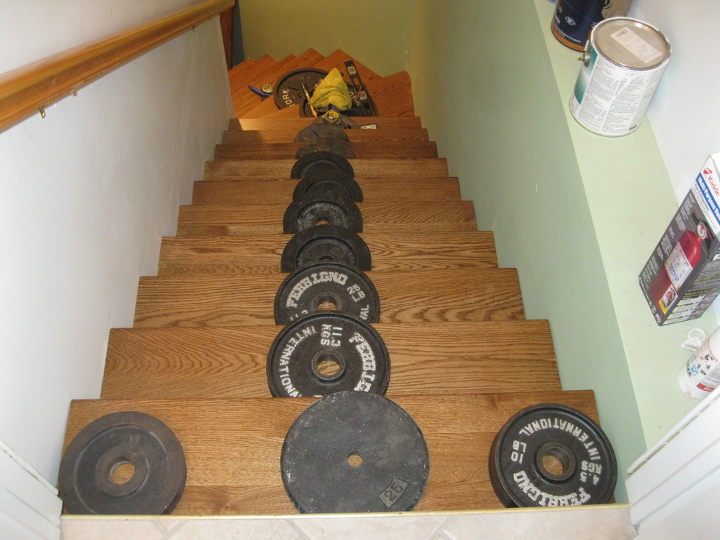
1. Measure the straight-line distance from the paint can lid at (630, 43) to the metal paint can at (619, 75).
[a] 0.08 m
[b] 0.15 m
a
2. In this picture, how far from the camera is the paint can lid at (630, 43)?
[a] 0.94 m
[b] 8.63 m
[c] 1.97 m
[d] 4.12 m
c
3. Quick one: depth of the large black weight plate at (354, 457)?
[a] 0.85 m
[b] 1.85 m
b
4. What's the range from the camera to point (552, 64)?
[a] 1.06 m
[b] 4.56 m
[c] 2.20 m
c
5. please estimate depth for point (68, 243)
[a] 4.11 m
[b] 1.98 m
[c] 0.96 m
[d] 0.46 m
b
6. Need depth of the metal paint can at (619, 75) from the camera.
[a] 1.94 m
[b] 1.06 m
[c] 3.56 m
a
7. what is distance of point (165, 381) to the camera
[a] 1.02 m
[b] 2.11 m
b
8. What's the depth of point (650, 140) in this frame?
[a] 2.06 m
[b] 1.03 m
a
